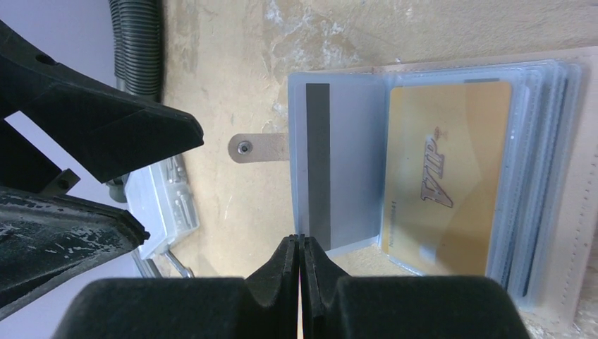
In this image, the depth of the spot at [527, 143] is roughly 111 millimetres.
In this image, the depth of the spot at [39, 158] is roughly 166 millimetres.
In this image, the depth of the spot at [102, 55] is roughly 620 millimetres.
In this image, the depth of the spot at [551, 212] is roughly 113 millimetres.
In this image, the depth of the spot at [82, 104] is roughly 141 millimetres.
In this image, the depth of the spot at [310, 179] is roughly 145 millimetres.
